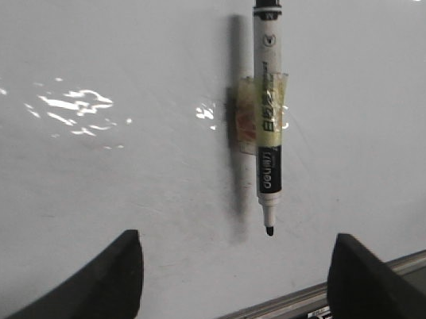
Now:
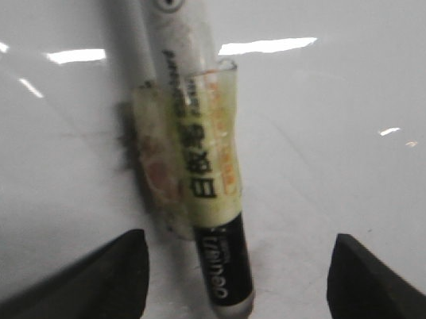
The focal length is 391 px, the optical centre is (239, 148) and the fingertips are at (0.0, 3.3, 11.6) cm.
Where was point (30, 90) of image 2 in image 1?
[196, 73]
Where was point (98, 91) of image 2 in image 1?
[220, 80]
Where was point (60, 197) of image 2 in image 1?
[195, 126]
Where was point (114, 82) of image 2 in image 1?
[228, 77]
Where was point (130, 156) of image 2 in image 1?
[227, 114]
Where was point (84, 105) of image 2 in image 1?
[214, 85]
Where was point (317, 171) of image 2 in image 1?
[311, 151]
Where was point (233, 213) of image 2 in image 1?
[279, 141]
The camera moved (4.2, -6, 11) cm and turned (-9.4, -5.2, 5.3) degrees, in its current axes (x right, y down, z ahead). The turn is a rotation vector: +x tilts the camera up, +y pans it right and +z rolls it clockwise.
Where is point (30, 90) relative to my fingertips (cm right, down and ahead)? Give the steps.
Match in image 1: (196, 73)
Lens distortion: small
Corrected for the turn = (196, 73) rotated by (9.4, 5.2, -5.3) degrees = (220, 7)
Parallax in x = 220 - 30 = 190 px
Pixels from centre = 220 - 239 = -19 px
Depth = (focal length * move right - pixels from centre * move ahead) / parallax = (391 * 4.2 - (-19) * 11) / 190 = (1642.2 - (-209)) / 190 = 1851.2 / 190 = 9.7 cm
Right of the camera = (x - centre x) * depth / focal length = (30 - 239) * 9.7 / 391 = -5.2 cm
Down from the camera = (y - centre y) * depth / focal length = (90 - 148) * 9.7 / 391 = -1.4 cm
Offset = (right, down, depth) - fingertips = (-5.2, -1.4, 9.7) - (0.0, 3.3, 11.6) = (-5.2, -4.7, -1.9) cm
Between the fingers? no
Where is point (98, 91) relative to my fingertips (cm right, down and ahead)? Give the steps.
Match in image 1: (220, 80)
Lens distortion: small
Corrected for the turn = (220, 80) rotated by (9.4, 5.2, -5.3) degrees = (246, 12)
Parallax in x = 246 - 98 = 148 px
Pixels from centre = 246 - 239 = 7 px
Depth = (focal length * move right - pixels from centre * move ahead) / parallax = (391 * 4.2 - 7 * 11) / 148 = (1642.2 - 77) / 148 = 1565.2 / 148 = 10.6 cm
Right of the camera = (x - centre x) * depth / focal length = (98 - 239) * 10.6 / 391 = -3.8 cm
Down from the camera = (y - centre y) * depth / focal length = (91 - 148) * 10.6 / 391 = -1.5 cm
Offset = (right, down, depth) - fingertips = (-3.8, -1.5, 10.6) - (0.0, 3.3, 11.6) = (-3.8, -4.8, -1.0) cm
Between the fingers? no
